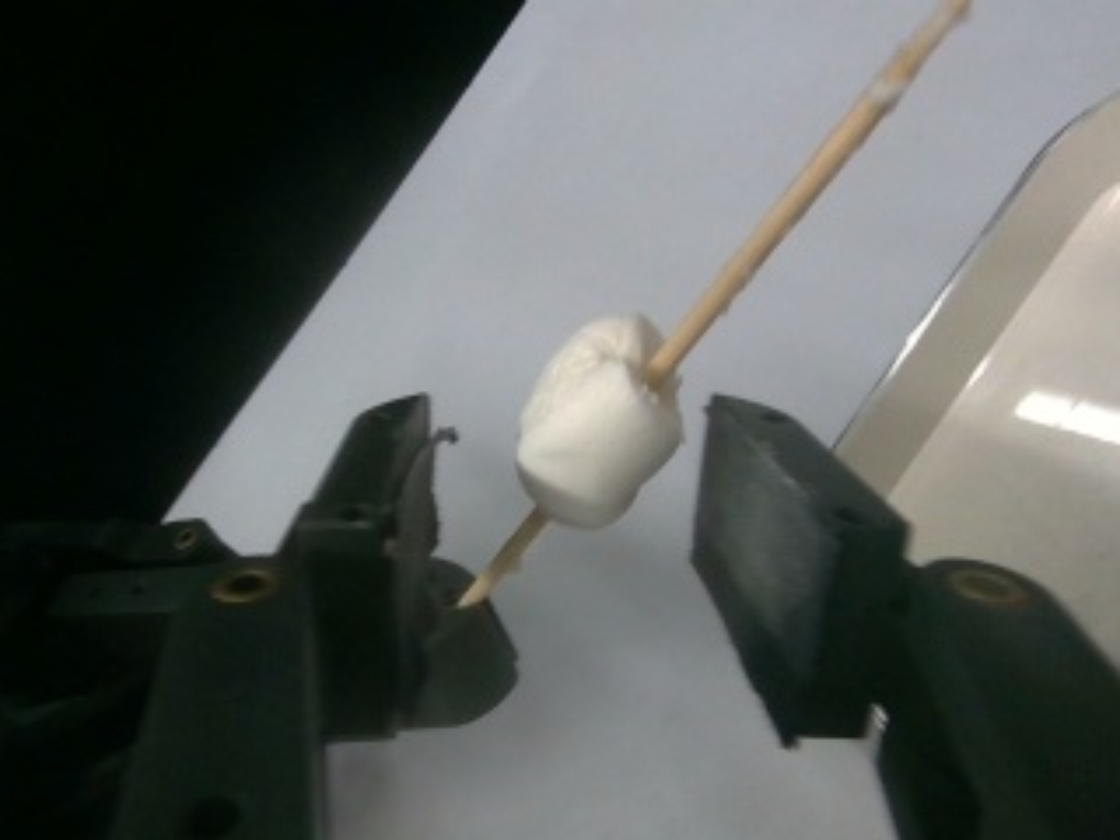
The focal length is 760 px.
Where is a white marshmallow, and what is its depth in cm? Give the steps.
Position in the image: (600, 428)
Edges: (533, 499), (642, 371)
Size in pixels = √((642 - 533)² + (499 - 371)²) = 168 px
Physical size ≈ 1.8 cm
Depth = focal length × physical size / size in pixels = 760 × 1.8 / 168 = 8.1 cm
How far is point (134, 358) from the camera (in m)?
0.799
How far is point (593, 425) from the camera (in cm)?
7.9
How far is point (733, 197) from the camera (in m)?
0.255
